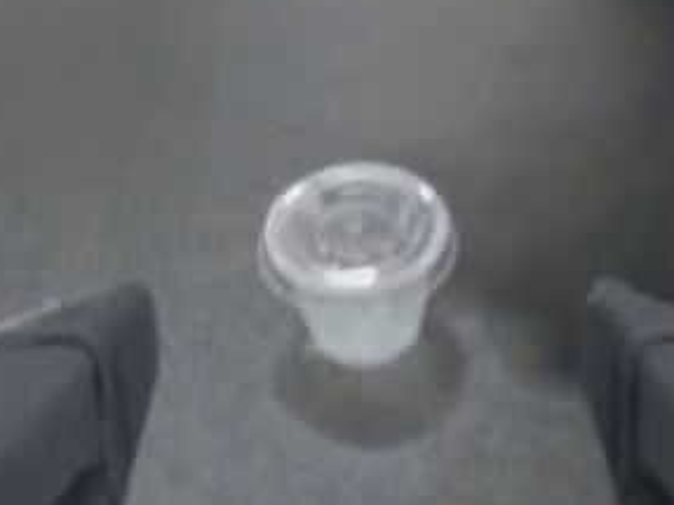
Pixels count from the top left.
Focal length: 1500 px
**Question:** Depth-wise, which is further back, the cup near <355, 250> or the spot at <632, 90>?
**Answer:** the spot at <632, 90>

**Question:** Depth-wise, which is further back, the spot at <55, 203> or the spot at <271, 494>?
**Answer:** the spot at <55, 203>

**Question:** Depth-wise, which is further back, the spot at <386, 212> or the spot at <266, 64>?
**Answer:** the spot at <266, 64>

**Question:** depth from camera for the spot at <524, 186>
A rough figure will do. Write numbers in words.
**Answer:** forty-two centimetres

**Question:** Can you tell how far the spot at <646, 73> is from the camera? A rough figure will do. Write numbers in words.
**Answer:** forty-five centimetres

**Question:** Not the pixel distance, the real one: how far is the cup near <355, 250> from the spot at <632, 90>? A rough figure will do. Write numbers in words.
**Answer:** fourteen centimetres

